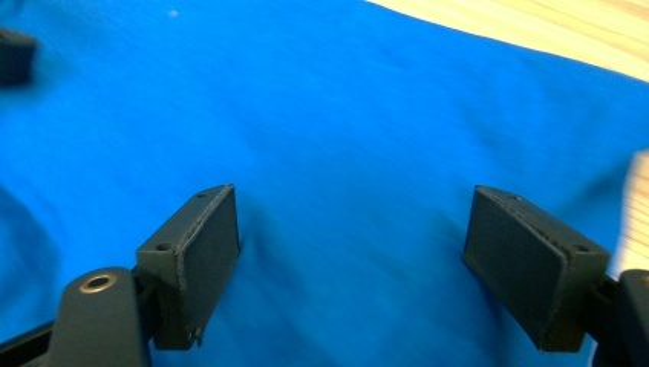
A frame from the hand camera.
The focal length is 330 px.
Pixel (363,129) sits 14 cm from the camera.
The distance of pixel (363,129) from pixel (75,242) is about 10 cm.
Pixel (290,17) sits 17 cm from the camera.
